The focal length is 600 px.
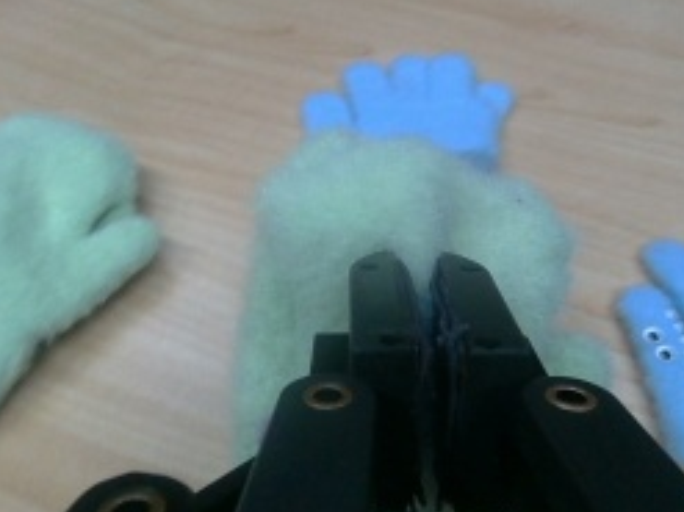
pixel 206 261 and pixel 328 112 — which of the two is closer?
pixel 206 261

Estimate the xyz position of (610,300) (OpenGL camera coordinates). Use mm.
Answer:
(91, -15, -201)

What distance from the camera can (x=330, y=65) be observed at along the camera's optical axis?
281mm

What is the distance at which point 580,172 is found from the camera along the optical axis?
23.9 centimetres

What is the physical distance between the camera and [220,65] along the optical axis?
0.281 meters

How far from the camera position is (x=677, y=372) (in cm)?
17.6

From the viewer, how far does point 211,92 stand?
0.880 ft

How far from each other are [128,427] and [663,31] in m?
0.305

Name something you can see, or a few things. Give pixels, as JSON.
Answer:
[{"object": "green mitten", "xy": [391, 222]}]

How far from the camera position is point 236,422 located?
0.172m

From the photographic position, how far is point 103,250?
0.191 m

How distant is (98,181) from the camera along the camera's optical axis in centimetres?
20.2

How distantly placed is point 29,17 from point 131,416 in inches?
9.04

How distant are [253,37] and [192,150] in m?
0.082

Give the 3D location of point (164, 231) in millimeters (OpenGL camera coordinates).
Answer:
(-64, 9, -219)

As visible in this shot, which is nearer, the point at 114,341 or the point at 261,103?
the point at 114,341

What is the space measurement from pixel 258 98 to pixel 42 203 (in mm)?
105

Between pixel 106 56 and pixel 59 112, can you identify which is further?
pixel 106 56
